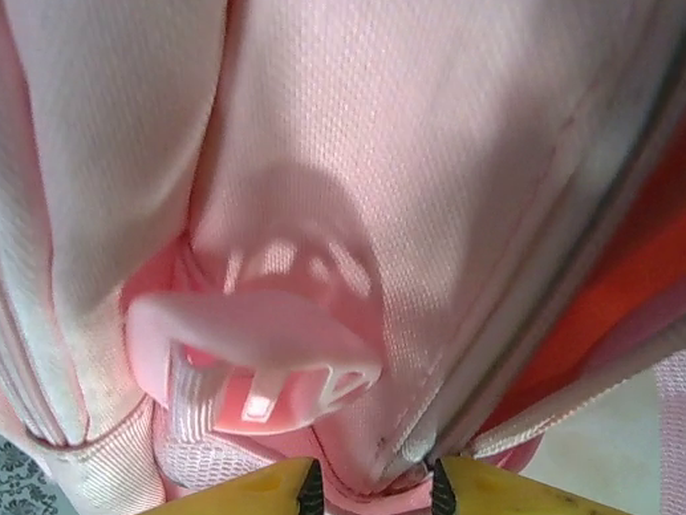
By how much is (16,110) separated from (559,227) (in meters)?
0.07

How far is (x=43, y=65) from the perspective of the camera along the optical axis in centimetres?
6.6

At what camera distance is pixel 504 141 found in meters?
0.07

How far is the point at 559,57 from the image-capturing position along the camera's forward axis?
65 millimetres

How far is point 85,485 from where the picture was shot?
102 mm

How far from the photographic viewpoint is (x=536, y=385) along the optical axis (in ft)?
0.28

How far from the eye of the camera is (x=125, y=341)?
0.298 feet

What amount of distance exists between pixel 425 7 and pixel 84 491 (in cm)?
10.6

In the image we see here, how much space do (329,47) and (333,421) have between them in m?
0.07

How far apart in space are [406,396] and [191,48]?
0.207 feet

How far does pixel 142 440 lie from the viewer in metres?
0.10

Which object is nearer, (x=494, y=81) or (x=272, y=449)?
(x=494, y=81)

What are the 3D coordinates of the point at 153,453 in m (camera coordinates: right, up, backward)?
(-0.039, -0.040, -0.107)

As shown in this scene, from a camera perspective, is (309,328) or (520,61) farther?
(309,328)

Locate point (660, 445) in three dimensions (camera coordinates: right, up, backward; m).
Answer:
(0.074, -0.044, -0.114)

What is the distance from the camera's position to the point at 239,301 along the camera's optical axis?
0.09 metres

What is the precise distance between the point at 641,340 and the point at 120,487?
0.331 feet

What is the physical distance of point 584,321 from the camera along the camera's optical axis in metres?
0.08

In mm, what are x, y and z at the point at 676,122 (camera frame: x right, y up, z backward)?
(43, 17, -65)

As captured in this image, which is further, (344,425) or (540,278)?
(344,425)
